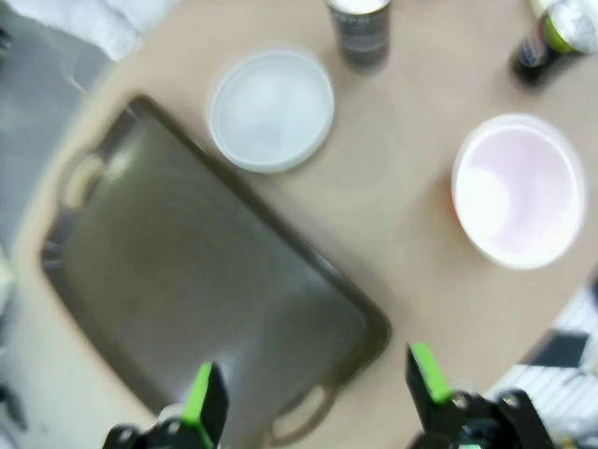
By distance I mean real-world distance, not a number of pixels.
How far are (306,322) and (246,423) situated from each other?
0.14 metres

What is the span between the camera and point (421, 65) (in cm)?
29.9

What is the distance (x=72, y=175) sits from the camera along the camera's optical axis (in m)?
0.35

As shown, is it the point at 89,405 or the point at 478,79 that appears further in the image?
the point at 89,405

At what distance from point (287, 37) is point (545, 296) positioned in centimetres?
38.7

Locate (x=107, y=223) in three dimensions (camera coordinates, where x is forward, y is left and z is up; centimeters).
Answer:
(34.6, 20.8, 1.0)

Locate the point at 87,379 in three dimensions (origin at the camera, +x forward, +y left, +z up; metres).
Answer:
(0.367, 0.274, -0.197)

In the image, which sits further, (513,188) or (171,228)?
(171,228)

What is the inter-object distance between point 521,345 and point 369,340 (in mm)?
175

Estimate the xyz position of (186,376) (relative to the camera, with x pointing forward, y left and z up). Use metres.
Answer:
(0.344, 0.118, -0.161)

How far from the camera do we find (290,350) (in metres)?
0.32

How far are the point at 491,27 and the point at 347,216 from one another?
0.28m

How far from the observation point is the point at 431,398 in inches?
3.86

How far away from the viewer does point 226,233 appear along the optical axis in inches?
12.85

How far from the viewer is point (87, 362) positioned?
1.197ft

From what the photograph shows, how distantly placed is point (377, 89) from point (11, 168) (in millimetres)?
1842

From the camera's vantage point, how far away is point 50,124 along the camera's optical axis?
4.150 ft

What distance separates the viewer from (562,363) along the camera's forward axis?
405 mm

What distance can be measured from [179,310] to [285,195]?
16.3 cm

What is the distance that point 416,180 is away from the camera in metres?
0.30
